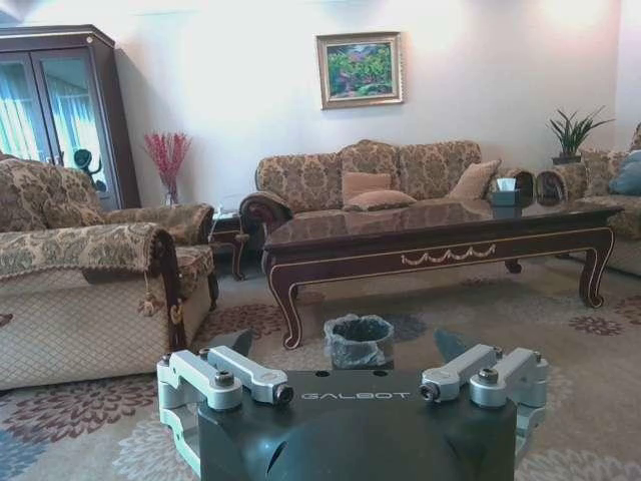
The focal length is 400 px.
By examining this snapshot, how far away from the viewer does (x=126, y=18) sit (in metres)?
3.447

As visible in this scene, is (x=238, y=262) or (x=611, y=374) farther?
(x=238, y=262)

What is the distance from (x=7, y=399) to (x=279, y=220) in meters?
1.875

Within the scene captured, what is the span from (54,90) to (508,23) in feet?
13.377

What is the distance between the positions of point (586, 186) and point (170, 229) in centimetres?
275.3

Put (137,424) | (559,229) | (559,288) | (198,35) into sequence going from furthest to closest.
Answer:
(198,35) > (559,288) > (559,229) > (137,424)

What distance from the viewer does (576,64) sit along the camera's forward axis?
12.634 ft

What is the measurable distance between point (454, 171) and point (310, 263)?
2.318 metres

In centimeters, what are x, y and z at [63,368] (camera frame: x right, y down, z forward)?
(-105.1, 49.6, 158.6)

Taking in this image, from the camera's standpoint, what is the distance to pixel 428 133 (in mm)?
3854

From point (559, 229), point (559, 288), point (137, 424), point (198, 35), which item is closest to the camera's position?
point (137, 424)

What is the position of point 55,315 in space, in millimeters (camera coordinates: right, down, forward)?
(-1056, 273, 1546)

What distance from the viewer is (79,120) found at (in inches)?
127.31

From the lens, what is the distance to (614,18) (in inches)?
150.34

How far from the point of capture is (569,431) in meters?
1.139

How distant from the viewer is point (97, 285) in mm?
1481

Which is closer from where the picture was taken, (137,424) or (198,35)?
(137,424)

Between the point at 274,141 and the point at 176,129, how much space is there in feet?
2.992

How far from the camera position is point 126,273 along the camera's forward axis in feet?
4.796

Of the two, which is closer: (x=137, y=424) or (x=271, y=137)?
(x=137, y=424)

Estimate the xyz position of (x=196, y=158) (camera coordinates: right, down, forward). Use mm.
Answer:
(-1186, -823, 3712)

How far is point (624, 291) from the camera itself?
2152mm

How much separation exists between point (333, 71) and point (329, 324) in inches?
117.47
